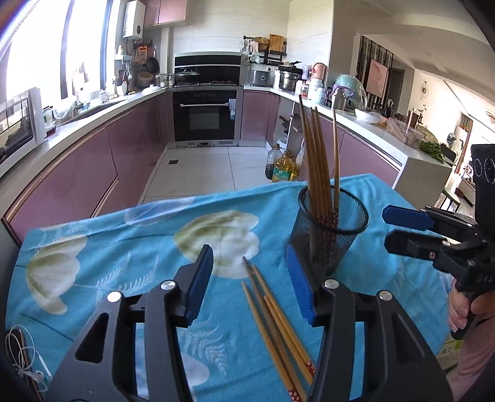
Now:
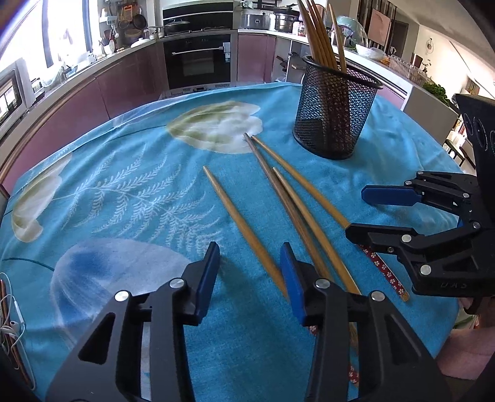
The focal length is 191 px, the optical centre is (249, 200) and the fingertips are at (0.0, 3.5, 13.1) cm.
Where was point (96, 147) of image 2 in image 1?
[111, 240]
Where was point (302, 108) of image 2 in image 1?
[296, 227]
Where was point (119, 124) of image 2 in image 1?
[130, 220]
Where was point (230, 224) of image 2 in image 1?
[230, 340]
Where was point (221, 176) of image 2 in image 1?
[223, 301]
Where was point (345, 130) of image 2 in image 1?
[329, 257]
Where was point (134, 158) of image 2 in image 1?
[149, 268]
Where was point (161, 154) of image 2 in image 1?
[172, 271]
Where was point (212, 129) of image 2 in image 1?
[216, 248]
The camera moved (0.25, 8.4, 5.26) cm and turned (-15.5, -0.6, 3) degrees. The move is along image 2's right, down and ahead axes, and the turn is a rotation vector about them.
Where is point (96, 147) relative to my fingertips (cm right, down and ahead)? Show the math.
In image 1: (111, 240)
Lens distortion: too large to triangulate
Depth ≈ 19.6 cm
Right of the camera ≈ -21.5 cm
Down from the camera ≈ -7.4 cm
From the fingertips = (right, down, depth) − fingertips = (-21.5, -7.4, 19.6) − (0.0, 3.5, 13.1) = (-21.5, -10.9, 6.5) cm
Is that point where the fingertips would close? no
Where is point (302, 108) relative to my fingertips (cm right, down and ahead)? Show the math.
In image 1: (296, 227)
Lens distortion: too large to triangulate
Depth ≈ 18.9 cm
Right of the camera ≈ 5.9 cm
Down from the camera ≈ -10.2 cm
From the fingertips = (right, down, depth) − fingertips = (5.9, -10.2, 18.9) − (0.0, 3.5, 13.1) = (5.9, -13.7, 5.8) cm
Is that point where the fingertips would close? no
